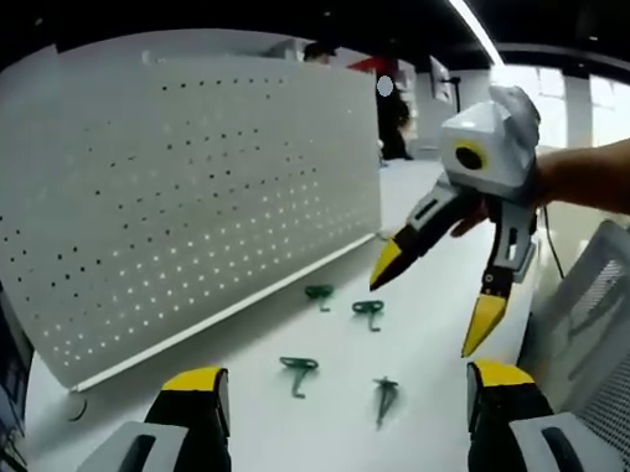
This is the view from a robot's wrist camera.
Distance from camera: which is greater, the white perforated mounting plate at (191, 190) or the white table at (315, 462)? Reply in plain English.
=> In this photo, of the white perforated mounting plate at (191, 190) and the white table at (315, 462), the more distant one is the white perforated mounting plate.
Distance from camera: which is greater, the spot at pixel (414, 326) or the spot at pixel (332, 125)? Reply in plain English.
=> In this photo, of the spot at pixel (414, 326) and the spot at pixel (332, 125), the more distant one is the spot at pixel (332, 125).
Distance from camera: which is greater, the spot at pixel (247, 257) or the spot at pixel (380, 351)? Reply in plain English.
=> In this photo, of the spot at pixel (247, 257) and the spot at pixel (380, 351), the more distant one is the spot at pixel (247, 257).
